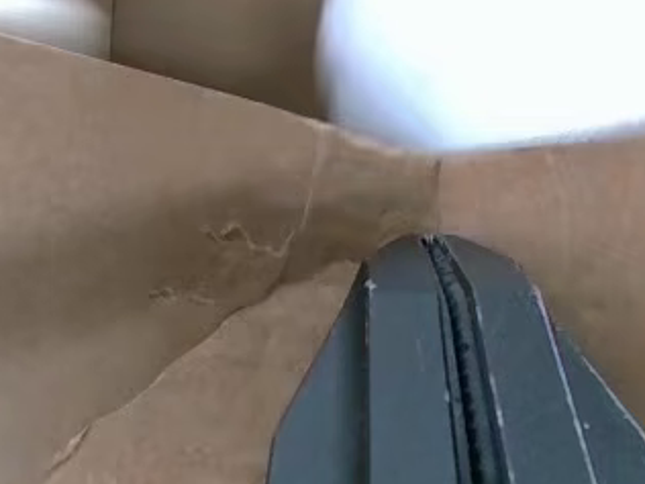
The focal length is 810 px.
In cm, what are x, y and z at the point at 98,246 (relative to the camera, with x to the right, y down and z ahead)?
(-2.8, 0.0, 10.2)

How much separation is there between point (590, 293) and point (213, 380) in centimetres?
4.9

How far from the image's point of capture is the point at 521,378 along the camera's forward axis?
0.067 metres

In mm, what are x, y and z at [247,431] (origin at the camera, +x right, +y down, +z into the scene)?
(-9, 23, 98)

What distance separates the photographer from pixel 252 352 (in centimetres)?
10.0

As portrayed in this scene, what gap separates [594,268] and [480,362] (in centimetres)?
3.7

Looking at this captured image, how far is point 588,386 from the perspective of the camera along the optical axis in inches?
2.63

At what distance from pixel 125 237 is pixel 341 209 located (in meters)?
0.027

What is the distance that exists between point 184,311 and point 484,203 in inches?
1.60

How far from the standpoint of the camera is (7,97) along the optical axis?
102 mm

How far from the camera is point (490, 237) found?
4.11 inches

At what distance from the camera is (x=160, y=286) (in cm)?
10.2

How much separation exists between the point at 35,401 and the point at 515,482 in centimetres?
6.7

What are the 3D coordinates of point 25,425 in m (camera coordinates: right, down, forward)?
(-0.037, 0.023, 0.104)

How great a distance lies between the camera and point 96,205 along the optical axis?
0.336ft

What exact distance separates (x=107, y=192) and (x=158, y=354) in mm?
21

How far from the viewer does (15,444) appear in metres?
0.104

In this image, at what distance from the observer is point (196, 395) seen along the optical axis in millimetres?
100
